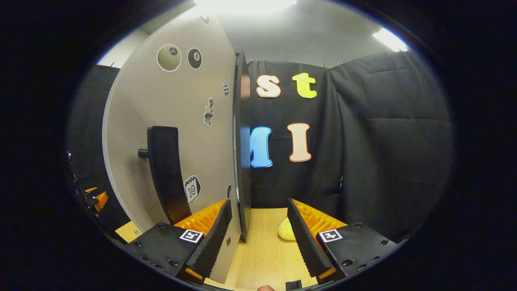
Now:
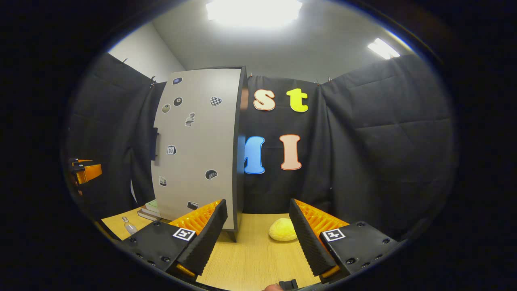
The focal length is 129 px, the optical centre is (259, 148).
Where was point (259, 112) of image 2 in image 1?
[263, 100]
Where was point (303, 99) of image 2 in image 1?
[311, 84]
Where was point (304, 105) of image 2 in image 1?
[312, 91]
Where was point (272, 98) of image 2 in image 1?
[277, 83]
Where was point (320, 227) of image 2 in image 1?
on the gripper
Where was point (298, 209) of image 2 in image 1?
on the gripper
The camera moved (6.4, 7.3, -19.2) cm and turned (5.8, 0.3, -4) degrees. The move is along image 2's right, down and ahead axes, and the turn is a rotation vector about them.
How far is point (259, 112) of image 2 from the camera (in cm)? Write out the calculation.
Match in image 1: (263, 100)
Lens distortion: too large to triangulate
Depth ≈ 113.1 cm
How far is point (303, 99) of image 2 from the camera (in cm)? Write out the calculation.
Match in image 1: (311, 84)
Lens distortion: too large to triangulate
Depth ≈ 122.0 cm
